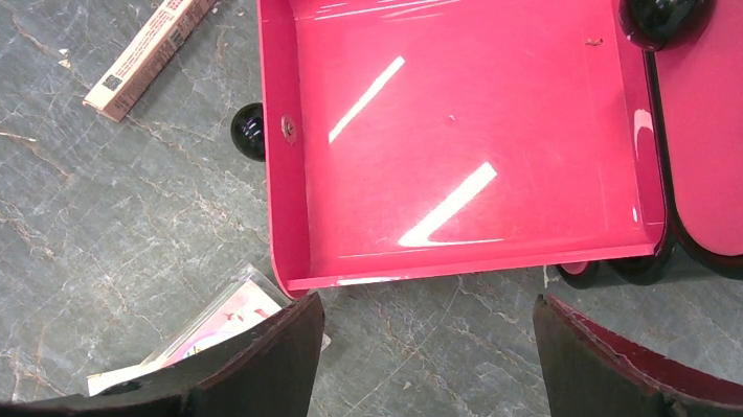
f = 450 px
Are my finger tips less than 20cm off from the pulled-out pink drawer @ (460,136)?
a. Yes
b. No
a
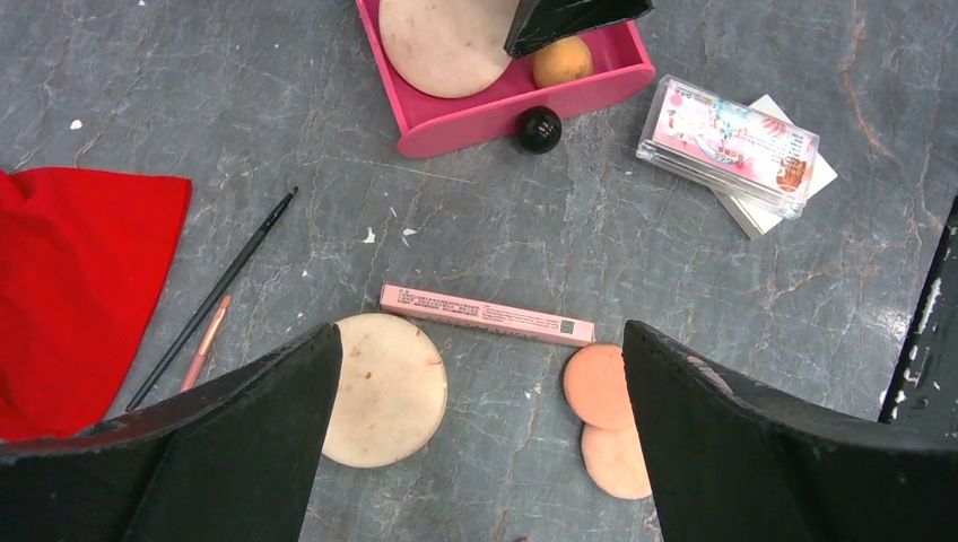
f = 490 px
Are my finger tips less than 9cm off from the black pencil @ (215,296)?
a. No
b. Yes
a
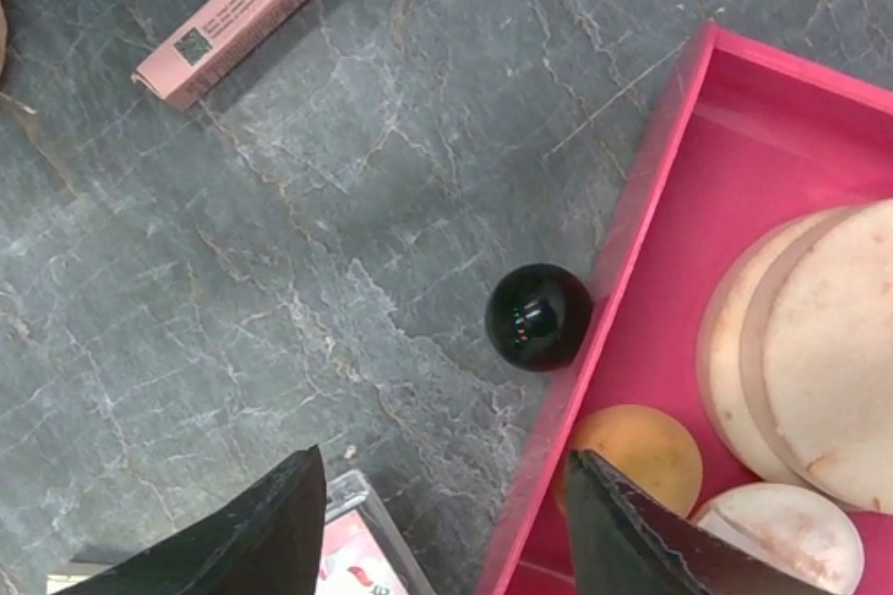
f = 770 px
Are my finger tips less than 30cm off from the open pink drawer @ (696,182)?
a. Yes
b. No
a
